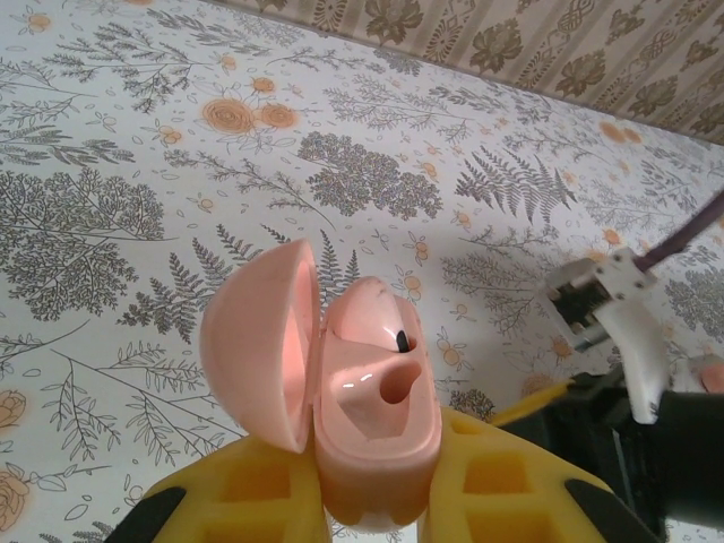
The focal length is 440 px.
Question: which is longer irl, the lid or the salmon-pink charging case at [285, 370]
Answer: The salmon-pink charging case.

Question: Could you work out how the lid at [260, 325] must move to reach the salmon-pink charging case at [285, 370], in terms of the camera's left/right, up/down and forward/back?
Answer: Right by 0.004 metres, down by 0.006 metres, back by 0.003 metres.

